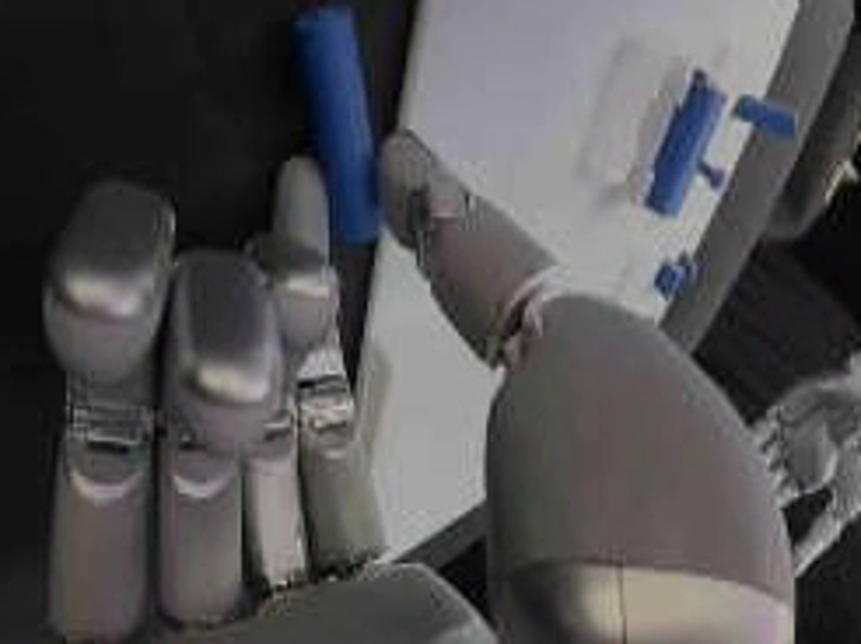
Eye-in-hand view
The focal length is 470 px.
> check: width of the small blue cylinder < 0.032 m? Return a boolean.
true
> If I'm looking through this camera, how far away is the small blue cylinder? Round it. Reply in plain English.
The small blue cylinder appears at a camera distance of 0.12 m.
